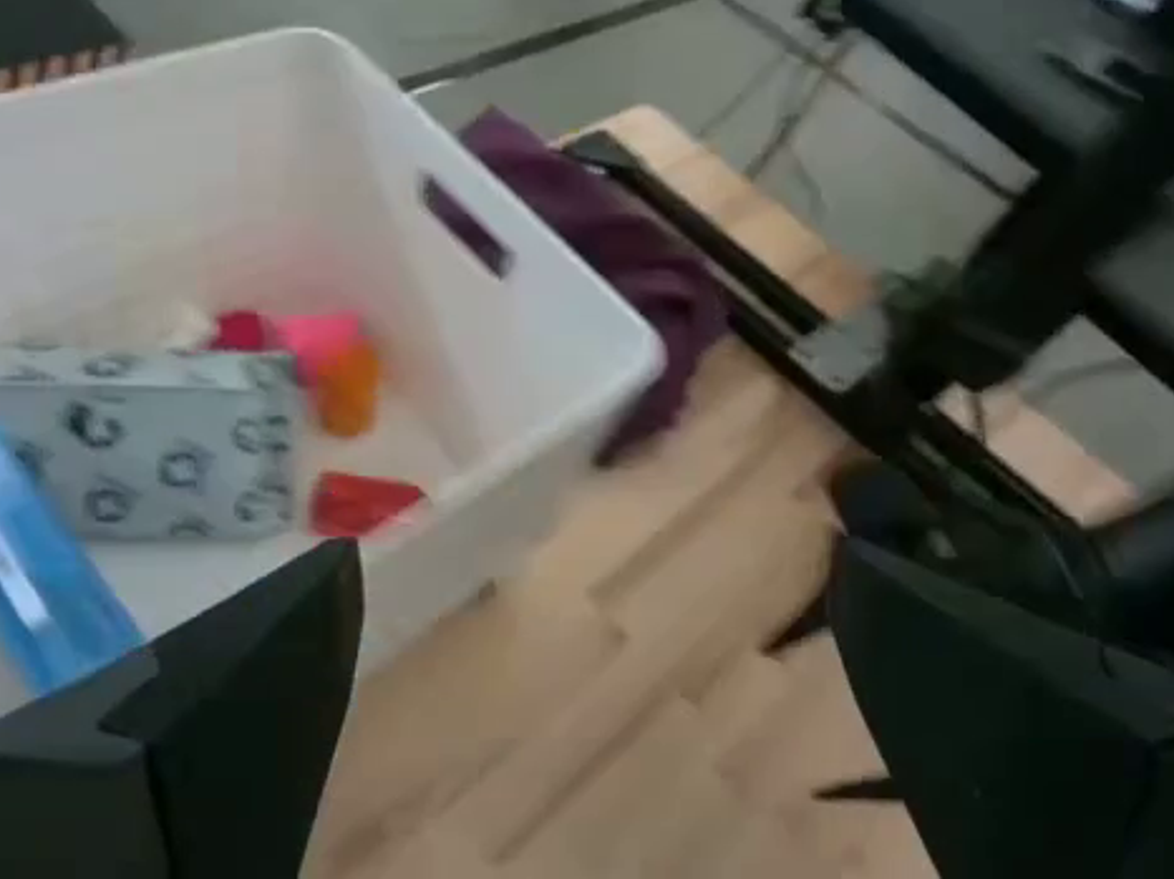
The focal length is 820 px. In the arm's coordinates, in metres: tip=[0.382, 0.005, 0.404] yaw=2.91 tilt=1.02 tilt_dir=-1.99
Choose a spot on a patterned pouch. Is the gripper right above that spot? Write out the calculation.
Patterned pouch: at (129, 439)
Where the gripper would land: below the picture
Error right in the picture: about -0.147 m
Error up in the picture: about 0.224 m
Picture right, in the arm's axes = (cos(yaw), sin(yaw)) = (cos(2.91), sin(2.91)) = (-0.973, 0.230)
Picture up, in the arm's axes = (-sin(yaw), cos(yaw)) = (-0.230, -0.973)
Move = error right * picture right + error up * picture up = -0.147 * (-0.973, 0.230) + 0.224 * (-0.230, -0.973) = (0.092, -0.252) m
New position = tip + move = (0.382, 0.005) + (0.092, -0.252) = (0.474, -0.247) m
Length of the move = sqrt(0.092^2 + (-0.252)^2) = 0.268 m
Lined up (within 0.02 m)? 0.268 >= 0.02, so no
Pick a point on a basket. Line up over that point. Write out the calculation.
Basket: at (558, 338)
Where the gripper would land: below the picture
Error right in the picture: about 0.070 m
Error up in the picture: about 0.253 m
Picture right, in the arm's axes = (cos(yaw), sin(yaw)) = (cos(2.91), sin(2.91)) = (-0.973, 0.230)
Picture up, in the arm's axes = (-sin(yaw), cos(yaw)) = (-0.230, -0.973)
Move = error right * picture right + error up * picture up = 0.070 * (-0.973, 0.230) + 0.253 * (-0.230, -0.973) = (-0.126, -0.230) m
New position = tip + move = (0.382, 0.005) + (-0.126, -0.230) = (0.256, -0.225) m
Length of the move = sqrt((-0.126)^2 + (-0.230)^2) = 0.262 m
Lined up before moving (within 0.02 m)? 0.262 >= 0.02, so no
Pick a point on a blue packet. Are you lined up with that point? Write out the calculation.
Blue packet: at (18, 552)
Where the gripper would land: below the picture
Error right in the picture: about -0.169 m
Error up in the picture: about 0.133 m
Picture right, in the arm's axes = (cos(yaw), sin(yaw)) = (cos(2.91), sin(2.91)) = (-0.973, 0.230)
Picture up, in the arm's axes = (-sin(yaw), cos(yaw)) = (-0.230, -0.973)
Move = error right * picture right + error up * picture up = -0.169 * (-0.973, 0.230) + 0.133 * (-0.230, -0.973) = (0.134, -0.168) m
New position = tip + move = (0.382, 0.005) + (0.134, -0.168) = (0.516, -0.163) m
Length of the move = sqrt(0.134^2 + (-0.168)^2) = 0.215 m
Lined up (within 0.02 m)? 0.215 >= 0.02, so no
